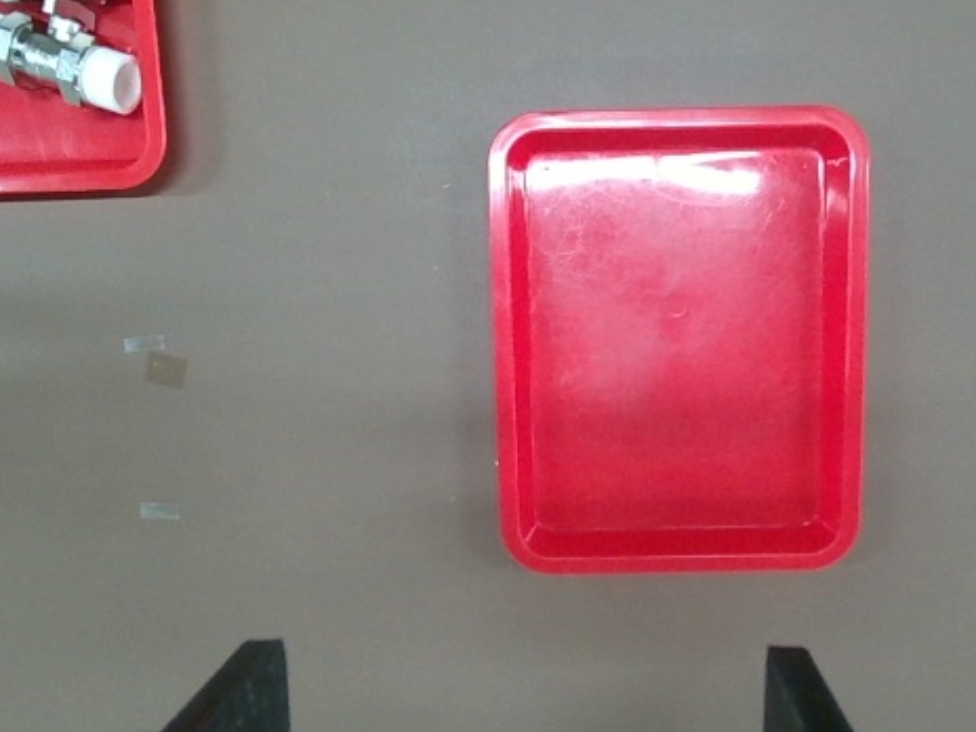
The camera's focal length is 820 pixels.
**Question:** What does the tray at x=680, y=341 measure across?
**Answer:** 0.264 m.

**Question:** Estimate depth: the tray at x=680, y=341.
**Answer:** 0.606 m.

